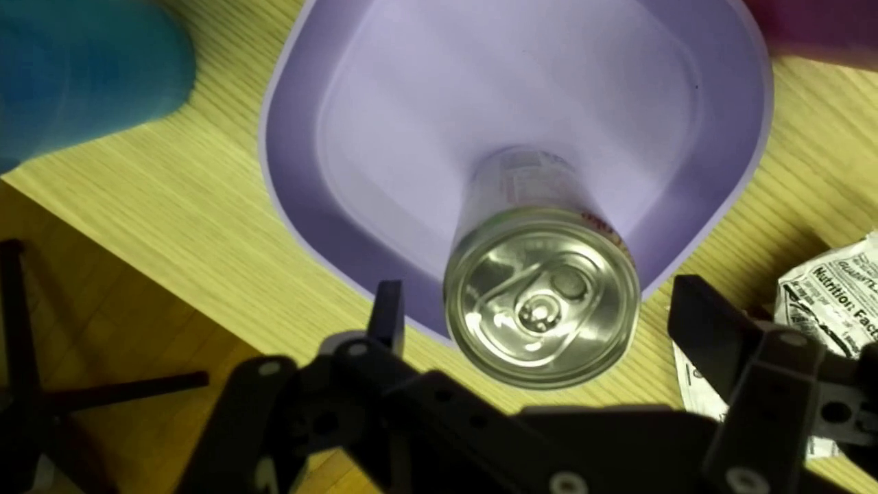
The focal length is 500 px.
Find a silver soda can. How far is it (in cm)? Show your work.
Pixel: (540, 289)
Edges: (453, 248), (640, 298)
Span in pixels = √((640 - 453)² + (298 - 248)²) = 194 px
Real span ≈ 5.3 cm
Distance from the camera = focal length × real span / span in pixels = 500 × 5.3 / 194 = 13.7 cm
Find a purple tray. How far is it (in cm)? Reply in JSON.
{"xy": [620, 83], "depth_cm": 21.6}
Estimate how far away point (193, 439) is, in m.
1.270
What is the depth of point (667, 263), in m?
0.214
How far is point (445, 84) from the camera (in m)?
0.224
